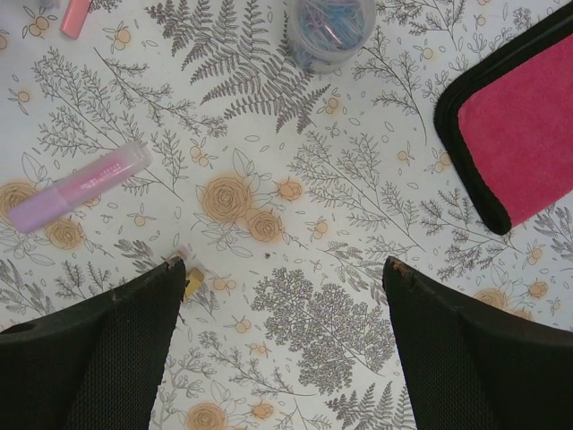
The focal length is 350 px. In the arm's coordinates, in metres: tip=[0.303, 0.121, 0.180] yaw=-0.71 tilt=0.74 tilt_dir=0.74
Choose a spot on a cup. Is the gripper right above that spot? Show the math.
Cup: pixel (329, 27)
Going straight down, the gripper lands at: (266, 214)
Gap right in the image ≈ 0.046 m
Gap up in the image ≈ 0.143 m
Image right, in the arm's axes = (cos(yaw), sin(yaw)) = (cos(-0.71), sin(-0.71)) = (0.758, -0.652)
Image up, in the arm's axes = (-sin(yaw), cos(yaw)) = (0.652, 0.758)
Move = gap right · image right + gap up · image up = 0.046 · (0.758, -0.652) + 0.143 · (0.652, 0.758) = (0.128, 0.078) m
Goal = tip + move = (0.303, 0.121) + (0.128, 0.078) = (0.431, 0.199) m
Distance to move = √(0.128² + 0.078²) = 0.150 m
Lined up (within 0.02 m)? 0.150 ≥ 0.02, so no
